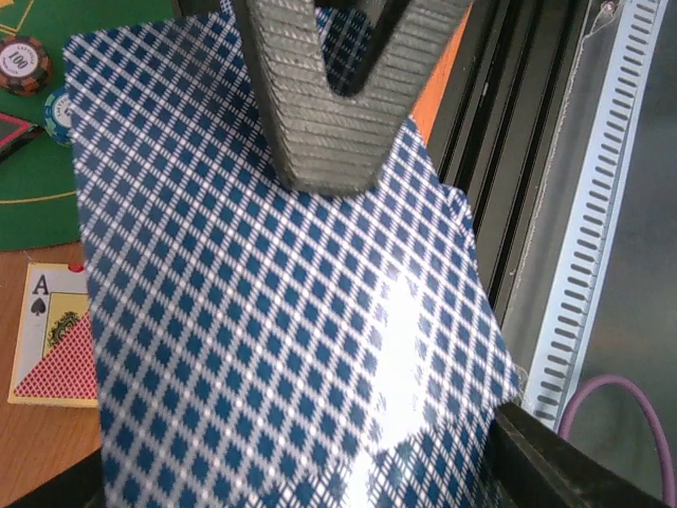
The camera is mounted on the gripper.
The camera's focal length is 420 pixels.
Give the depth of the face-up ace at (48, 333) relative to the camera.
Approximately 27.0 centimetres
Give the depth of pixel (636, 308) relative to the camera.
Approximately 33.7 centimetres
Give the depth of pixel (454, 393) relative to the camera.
Approximately 6.4 centimetres
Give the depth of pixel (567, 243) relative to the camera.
Approximately 33.9 centimetres
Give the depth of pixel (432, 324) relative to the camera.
Approximately 6.5 centimetres
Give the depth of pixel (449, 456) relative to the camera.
Approximately 6.2 centimetres
